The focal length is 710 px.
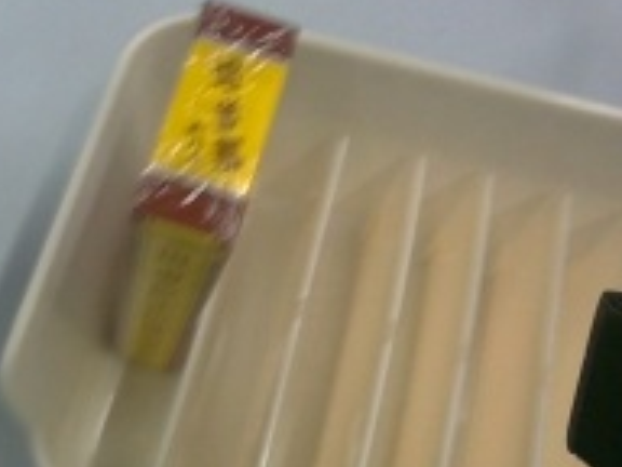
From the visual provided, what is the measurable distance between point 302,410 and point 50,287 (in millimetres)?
113

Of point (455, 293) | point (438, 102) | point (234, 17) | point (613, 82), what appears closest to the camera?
point (234, 17)

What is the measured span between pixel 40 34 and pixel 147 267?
7.67 inches

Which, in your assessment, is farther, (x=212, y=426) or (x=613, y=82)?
(x=613, y=82)

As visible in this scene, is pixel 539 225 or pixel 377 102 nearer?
pixel 377 102

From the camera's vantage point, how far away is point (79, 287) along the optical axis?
0.648 ft

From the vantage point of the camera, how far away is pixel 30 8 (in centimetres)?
31.7

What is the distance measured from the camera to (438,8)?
1.150ft

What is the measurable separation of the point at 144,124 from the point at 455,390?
131 millimetres

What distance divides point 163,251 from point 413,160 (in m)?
0.110

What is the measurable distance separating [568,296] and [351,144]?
10.0 cm

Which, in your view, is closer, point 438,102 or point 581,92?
point 438,102

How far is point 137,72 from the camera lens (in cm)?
20.8

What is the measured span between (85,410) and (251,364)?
0.060m

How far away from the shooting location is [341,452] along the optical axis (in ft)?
0.799

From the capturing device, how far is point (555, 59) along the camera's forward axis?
34.7cm

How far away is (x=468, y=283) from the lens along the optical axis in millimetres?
235

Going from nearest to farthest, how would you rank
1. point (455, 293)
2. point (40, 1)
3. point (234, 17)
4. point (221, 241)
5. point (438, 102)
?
1. point (221, 241)
2. point (234, 17)
3. point (438, 102)
4. point (455, 293)
5. point (40, 1)

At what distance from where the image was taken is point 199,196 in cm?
15.0

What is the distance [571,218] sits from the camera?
0.253m

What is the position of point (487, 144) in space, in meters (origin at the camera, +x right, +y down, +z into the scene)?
(0.052, -0.027, 0.234)

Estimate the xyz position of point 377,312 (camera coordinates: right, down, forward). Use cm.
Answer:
(2.3, 2.9, 26.0)

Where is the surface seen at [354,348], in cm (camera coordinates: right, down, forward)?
(1.5, 4.2, 25.8)
